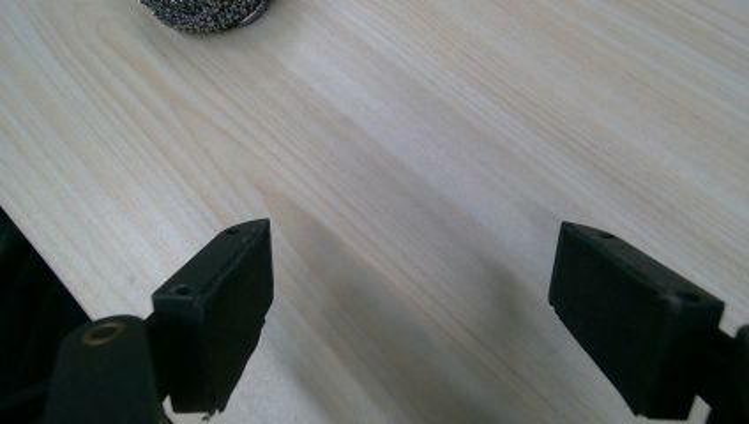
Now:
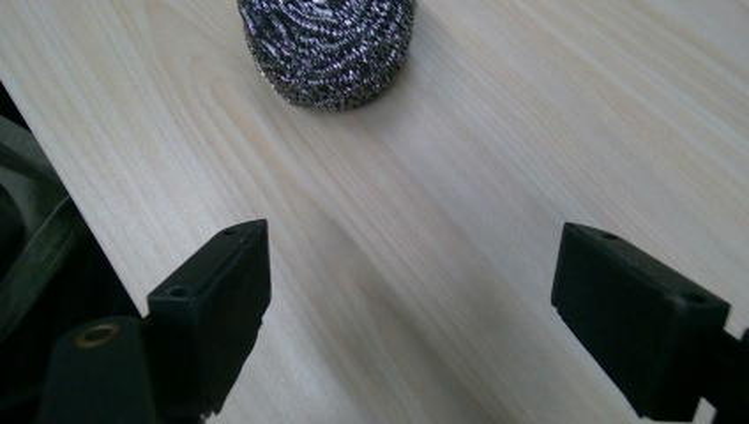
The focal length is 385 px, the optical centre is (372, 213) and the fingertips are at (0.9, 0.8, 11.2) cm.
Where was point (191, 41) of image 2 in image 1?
out of view
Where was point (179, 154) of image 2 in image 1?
[69, 95]
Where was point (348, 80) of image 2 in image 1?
out of view
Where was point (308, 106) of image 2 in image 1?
[190, 29]
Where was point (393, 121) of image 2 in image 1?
[279, 36]
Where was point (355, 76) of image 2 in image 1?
out of view
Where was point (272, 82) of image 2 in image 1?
[152, 8]
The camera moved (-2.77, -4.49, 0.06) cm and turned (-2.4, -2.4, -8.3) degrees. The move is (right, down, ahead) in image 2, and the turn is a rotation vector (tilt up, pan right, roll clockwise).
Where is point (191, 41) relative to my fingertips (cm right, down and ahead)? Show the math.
In image 1: out of view, so can't triangulate
Estimated depth ≈ 15.9 cm
Right of the camera ≈ -7.6 cm
Down from the camera ≈ -7.2 cm
Offset = (right, down, depth) - fingertips = (-7.6, -7.2, 15.9) - (0.9, 0.8, 11.2) = (-8.5, -8.0, 4.7) cm
Would the fingertips close on that exact spot? no
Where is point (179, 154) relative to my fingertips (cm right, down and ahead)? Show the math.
In image 1: (69, 95)
Lens distortion: small
With the camera's turn undone = (69, 95) rotated by (2.4, 2.4, 8.3) degrees = (111, 40)
Shift in y = 40 - 154 = -114 px
Pixels from centre = 40 - 213 = -173 px
Depth = (focal length * move down - pixels from centre * move ahead) / shift = (385 * (-4.49) - (-173) * 0.06) / (-114) = (-1728.65 - (-10.38)) / (-114) = -1718.27 / (-114) = 15.1 cm
Right of the camera = (x - centre x) * depth / focal length = (179 - 372) * 15.1 / 385 = -7.6 cm
Down from the camera = (y - centre y) * depth / focal length = (154 - 213) * 15.1 / 385 = -2.3 cm
Offset = (right, down, depth) - fingertips = (-7.6, -2.3, 15.1) - (0.9, 0.8, 11.2) = (-8.5, -3.1, 3.9) cm
Would the fingertips close on that exact spot? no
